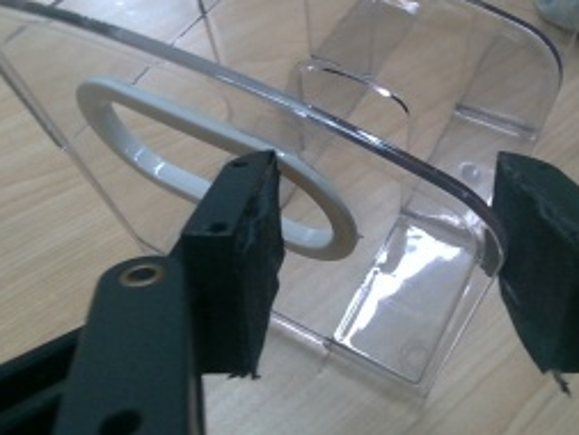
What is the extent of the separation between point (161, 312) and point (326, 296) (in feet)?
0.532

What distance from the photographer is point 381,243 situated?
0.238 metres

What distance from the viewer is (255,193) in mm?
92

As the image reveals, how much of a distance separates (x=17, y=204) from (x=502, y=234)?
254mm

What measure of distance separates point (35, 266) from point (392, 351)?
0.172 meters

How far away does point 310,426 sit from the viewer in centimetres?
20.0

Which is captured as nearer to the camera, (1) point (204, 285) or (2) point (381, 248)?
(1) point (204, 285)

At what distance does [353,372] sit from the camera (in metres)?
0.208

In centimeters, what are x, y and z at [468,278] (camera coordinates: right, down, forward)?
(8.3, 2.8, 22.3)

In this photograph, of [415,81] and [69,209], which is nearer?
[69,209]

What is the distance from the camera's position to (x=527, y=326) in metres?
0.089

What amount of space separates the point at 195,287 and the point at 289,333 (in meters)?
0.144

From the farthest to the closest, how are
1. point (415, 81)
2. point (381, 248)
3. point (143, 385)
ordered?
point (415, 81) > point (381, 248) > point (143, 385)

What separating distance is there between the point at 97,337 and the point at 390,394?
0.526 ft

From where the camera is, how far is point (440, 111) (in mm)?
277

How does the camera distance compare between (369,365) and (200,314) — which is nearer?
(200,314)

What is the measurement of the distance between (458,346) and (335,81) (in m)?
0.171

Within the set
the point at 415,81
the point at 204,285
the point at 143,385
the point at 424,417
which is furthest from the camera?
the point at 415,81

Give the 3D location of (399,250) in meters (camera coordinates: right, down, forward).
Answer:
(0.053, 0.016, 0.235)

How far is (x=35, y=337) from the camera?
0.765 ft

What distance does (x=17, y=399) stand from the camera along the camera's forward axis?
73 millimetres

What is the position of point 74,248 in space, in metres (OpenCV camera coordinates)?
(-0.102, 0.015, 0.256)

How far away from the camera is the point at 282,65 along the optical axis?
1.014 feet
